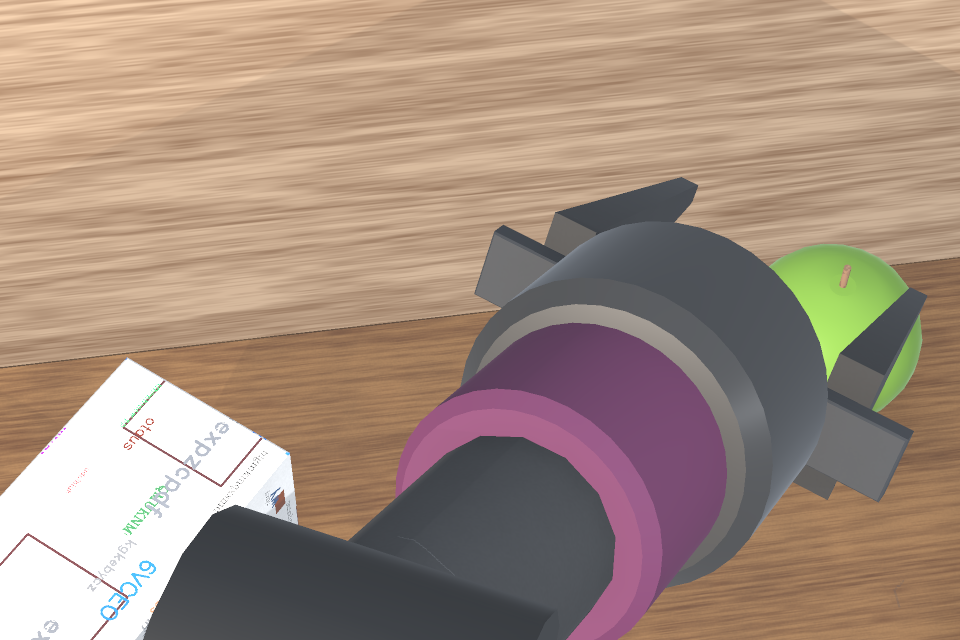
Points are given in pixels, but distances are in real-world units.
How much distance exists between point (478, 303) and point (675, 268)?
0.600 meters

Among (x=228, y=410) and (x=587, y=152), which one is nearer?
(x=228, y=410)

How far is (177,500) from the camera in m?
0.615

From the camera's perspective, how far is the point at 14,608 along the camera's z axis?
23.35 inches

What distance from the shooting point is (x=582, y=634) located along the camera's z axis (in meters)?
0.405

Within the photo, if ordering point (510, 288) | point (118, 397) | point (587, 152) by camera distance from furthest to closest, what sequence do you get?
point (587, 152) > point (118, 397) > point (510, 288)

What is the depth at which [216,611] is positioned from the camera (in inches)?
12.85

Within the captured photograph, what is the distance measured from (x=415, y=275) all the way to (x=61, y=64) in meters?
0.232

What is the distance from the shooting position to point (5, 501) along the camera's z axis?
0.614m

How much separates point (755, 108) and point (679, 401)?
547mm

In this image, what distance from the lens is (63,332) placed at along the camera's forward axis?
3.288ft

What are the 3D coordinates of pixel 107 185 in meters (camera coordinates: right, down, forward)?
(-0.169, -0.061, 0.915)

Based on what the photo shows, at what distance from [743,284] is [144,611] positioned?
23.7 centimetres

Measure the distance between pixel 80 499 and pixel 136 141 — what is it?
1.020ft

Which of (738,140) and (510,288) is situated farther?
(738,140)

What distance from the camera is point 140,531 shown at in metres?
0.608

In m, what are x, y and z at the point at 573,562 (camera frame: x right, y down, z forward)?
(0.018, 0.046, 0.378)

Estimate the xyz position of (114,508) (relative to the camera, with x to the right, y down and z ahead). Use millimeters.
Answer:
(-111, 57, 613)

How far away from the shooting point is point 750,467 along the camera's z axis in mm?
425

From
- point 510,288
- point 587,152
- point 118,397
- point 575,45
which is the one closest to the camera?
point 510,288

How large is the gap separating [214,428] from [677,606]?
0.171 m

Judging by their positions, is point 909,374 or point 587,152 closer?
point 909,374

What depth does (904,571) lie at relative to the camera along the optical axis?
0.692m
